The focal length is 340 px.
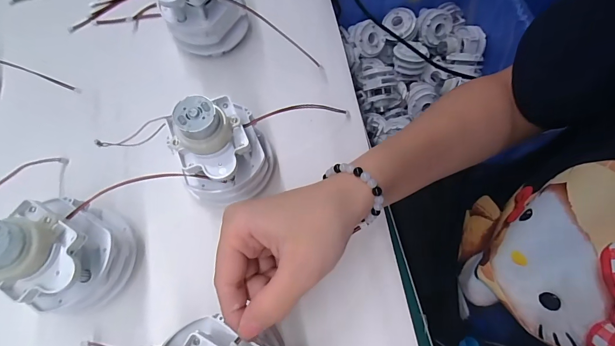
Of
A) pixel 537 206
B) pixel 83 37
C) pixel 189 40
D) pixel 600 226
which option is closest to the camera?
pixel 600 226

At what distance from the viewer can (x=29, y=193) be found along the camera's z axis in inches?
10.52

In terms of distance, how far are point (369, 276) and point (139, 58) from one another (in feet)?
0.911

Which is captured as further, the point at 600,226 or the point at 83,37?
the point at 83,37

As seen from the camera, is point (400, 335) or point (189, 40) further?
point (189, 40)

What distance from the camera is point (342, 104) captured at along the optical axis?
0.293 metres

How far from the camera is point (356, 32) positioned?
2.290 ft

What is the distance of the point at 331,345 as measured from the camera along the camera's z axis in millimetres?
225

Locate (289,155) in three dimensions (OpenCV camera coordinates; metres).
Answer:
(-0.014, -0.014, 0.283)

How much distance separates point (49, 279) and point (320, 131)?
0.202 meters

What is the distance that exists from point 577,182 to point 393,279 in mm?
138

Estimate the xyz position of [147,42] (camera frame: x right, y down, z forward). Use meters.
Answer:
(-0.146, -0.120, 0.324)

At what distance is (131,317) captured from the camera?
0.235m

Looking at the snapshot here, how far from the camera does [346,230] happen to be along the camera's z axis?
18.8cm

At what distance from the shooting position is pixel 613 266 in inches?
8.20

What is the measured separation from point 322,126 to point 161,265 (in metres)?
0.165

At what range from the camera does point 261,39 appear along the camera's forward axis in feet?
1.056

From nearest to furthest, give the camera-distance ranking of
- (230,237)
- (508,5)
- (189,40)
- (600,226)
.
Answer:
(230,237) < (600,226) < (189,40) < (508,5)

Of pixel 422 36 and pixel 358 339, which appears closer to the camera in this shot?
pixel 358 339

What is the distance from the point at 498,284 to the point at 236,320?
0.220m

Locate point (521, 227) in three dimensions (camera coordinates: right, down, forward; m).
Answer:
(0.166, 0.043, 0.249)

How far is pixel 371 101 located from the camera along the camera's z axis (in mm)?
666

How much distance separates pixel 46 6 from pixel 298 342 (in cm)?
38.0
